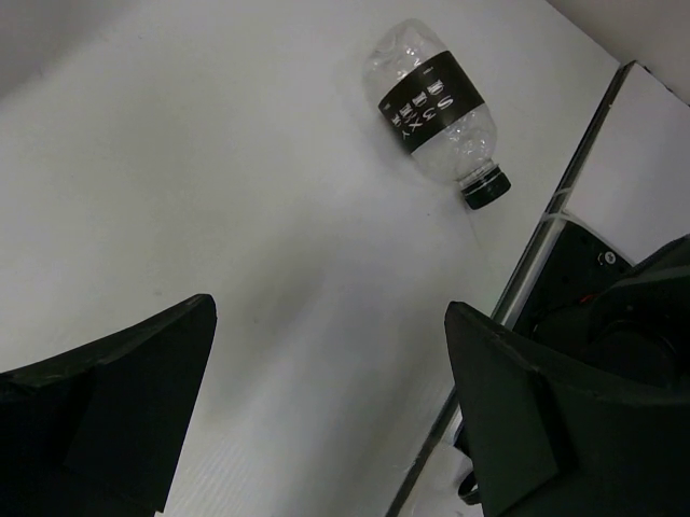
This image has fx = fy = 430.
1. If you measured straight from point (232, 418) to point (193, 97) with a ruler, what would you get?
21.4cm
2. If you measured straight from point (557, 198) to point (371, 445) with a ruler, what would you get?
24.6cm
3. If you measured straight from point (467, 114) to point (273, 18) with a ruler, what would you get?
16.8cm
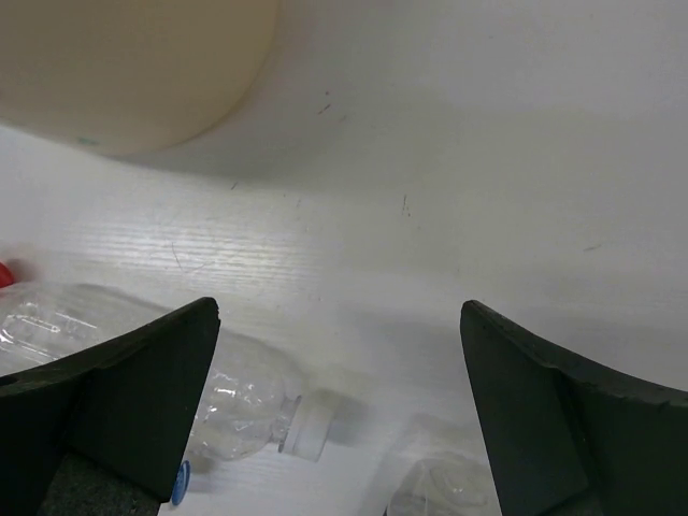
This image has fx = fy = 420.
4. If you measured straight from point (67, 84) to point (120, 459) with a ruler, what would you get?
16.7cm
5. If you measured straight from point (663, 271) to point (48, 380) with a ruler, what would you get?
31.7cm
6. If you measured straight from point (524, 471) to point (485, 108) with a ruler, what would you get?
24.3cm
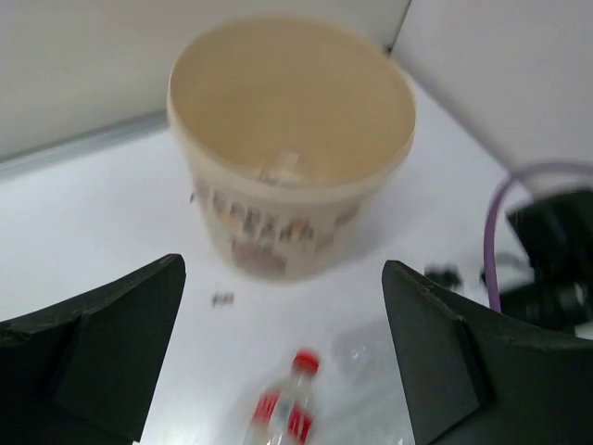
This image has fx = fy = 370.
7. If you measured straight from point (302, 263) to point (565, 162) with a ruler, what would you get?
48.1cm
8. If you measured straight from point (231, 104) to point (115, 124) with a ruler, what would you get?
28.1cm
9. If you measured straight from point (402, 47) to point (336, 185) with a ruler, what would you get?
64.3cm
